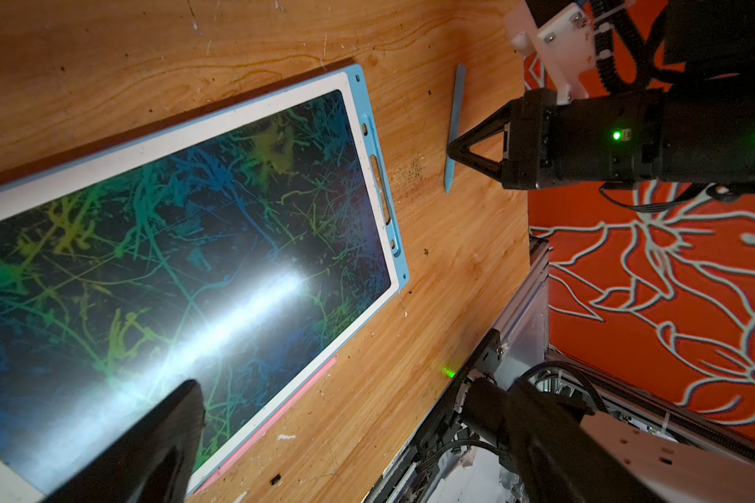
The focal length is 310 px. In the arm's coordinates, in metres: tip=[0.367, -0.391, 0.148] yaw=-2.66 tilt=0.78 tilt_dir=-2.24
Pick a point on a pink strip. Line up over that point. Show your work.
Pink strip: pixel (257, 436)
Going straight down, the gripper lands at: (220, 285)
Gap right in the picture ≈ 0.020 m
Gap up in the picture ≈ -0.113 m
Picture right, in the arm's axes = (cos(yaw), sin(yaw)) = (cos(-2.66), sin(-2.66)) = (-0.886, -0.463)
Picture up, in the arm's axes = (-sin(yaw), cos(yaw)) = (0.463, -0.886)
Move = gap right · picture right + gap up · picture up = 0.020 · (-0.886, -0.463) + (-0.113) · (0.463, -0.886) = (-0.070, 0.091) m
Target = tip + move = (0.367, -0.391) + (-0.070, 0.091) = (0.297, -0.300) m
Distance to move = √((-0.070)² + 0.091²) = 0.115 m
Lined up before the move (within 0.02 m)? 0.115 ≥ 0.02, so no
